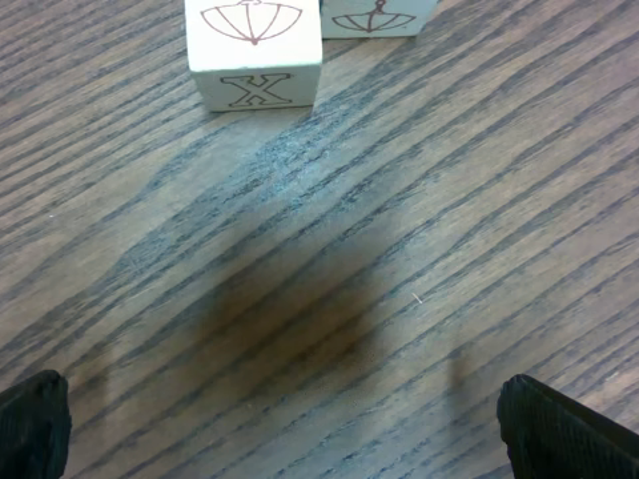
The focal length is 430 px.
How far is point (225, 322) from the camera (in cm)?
12.1
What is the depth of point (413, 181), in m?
0.124
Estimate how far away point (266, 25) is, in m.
0.094
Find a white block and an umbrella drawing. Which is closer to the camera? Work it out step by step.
White block: pixel (252, 37), depth ≈ 9.4 cm
Umbrella drawing: pixel (370, 25), depth ≈ 11.7 cm
Comparison: 9.4 < 11.7
Closer: white block
